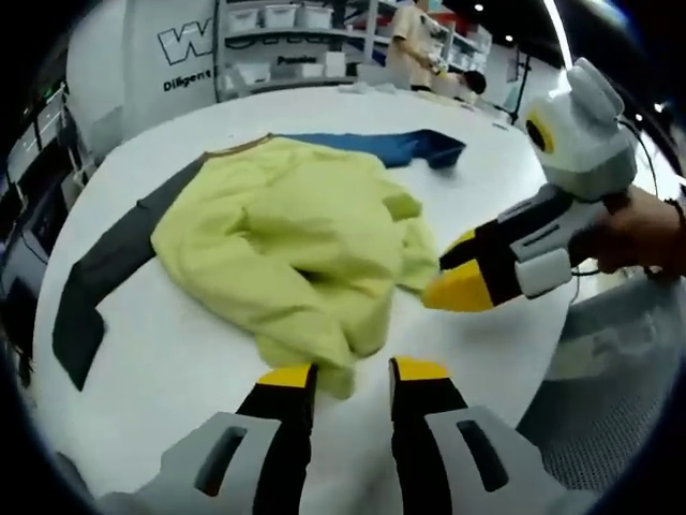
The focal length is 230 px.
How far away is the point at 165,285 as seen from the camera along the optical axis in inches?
6.02

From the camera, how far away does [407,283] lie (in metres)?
0.18

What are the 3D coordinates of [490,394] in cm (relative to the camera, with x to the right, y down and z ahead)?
(10.4, 10.0, 11.8)

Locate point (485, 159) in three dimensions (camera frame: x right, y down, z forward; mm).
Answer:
(314, -222, 416)

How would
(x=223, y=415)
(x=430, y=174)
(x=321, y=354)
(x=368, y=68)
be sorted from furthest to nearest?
(x=368, y=68) > (x=430, y=174) > (x=321, y=354) > (x=223, y=415)

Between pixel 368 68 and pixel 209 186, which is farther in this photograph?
pixel 368 68

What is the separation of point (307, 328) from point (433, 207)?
0.21 meters

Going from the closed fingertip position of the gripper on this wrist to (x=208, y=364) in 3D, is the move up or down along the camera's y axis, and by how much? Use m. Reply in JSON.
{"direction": "down", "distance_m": 0.022}

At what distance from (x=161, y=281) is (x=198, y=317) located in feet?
0.21

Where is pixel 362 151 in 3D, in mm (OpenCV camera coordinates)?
(24, -165, 331)

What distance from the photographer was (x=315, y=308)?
0.13 meters

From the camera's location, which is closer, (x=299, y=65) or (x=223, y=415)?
(x=223, y=415)

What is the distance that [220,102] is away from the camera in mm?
1713

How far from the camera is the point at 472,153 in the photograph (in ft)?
1.38

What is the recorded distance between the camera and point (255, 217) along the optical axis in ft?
0.54

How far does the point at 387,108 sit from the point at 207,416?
2.638 ft

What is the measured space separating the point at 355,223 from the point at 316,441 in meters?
0.14

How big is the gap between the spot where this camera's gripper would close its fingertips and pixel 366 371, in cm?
2.7

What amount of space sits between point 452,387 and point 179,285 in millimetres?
203

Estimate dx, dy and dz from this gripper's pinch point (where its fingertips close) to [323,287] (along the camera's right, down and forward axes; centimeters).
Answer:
(-1.3, -3.1, 1.9)

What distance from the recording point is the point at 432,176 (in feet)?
1.02

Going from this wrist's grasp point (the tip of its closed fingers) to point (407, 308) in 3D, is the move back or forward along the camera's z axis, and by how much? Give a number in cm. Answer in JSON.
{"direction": "forward", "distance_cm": 4.0}

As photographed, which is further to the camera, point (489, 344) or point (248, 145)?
point (248, 145)

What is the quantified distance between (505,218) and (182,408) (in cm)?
27.9

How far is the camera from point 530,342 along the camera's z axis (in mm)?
143

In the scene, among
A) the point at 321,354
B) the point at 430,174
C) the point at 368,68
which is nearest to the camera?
the point at 321,354

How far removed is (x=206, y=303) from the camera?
133 mm
